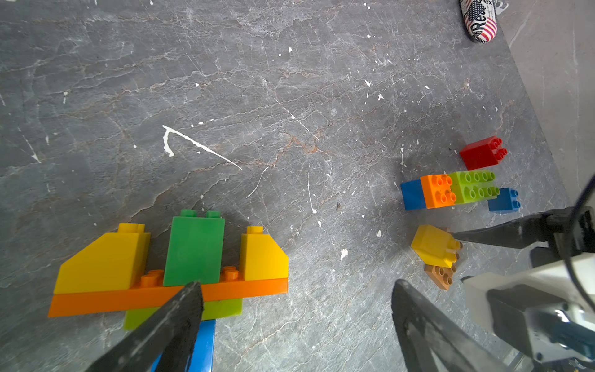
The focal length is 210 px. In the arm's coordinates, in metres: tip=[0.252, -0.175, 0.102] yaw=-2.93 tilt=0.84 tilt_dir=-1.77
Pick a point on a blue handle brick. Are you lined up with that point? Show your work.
Blue handle brick: pixel (206, 341)
Going straight down, the gripper lands at: (264, 278)
Offset right in the image ≈ -0.034 m
Offset up in the image ≈ -0.031 m
Image right, in the arm's axes = (cos(yaw), sin(yaw)) = (cos(-2.93), sin(-2.93)) = (-0.978, -0.210)
Image up, in the arm's axes = (-sin(yaw), cos(yaw)) = (0.210, -0.978)
Move = offset right · image right + offset up · image up = -0.034 · (-0.978, -0.210) + (-0.031) · (0.210, -0.978) = (0.027, 0.037) m
Target = tip + move = (0.252, -0.175) + (0.027, 0.037) = (0.279, -0.138) m
Length of the move = √(0.027² + 0.037²) = 0.046 m
Lined up (within 0.02 m)? 0.046 ≥ 0.02, so no
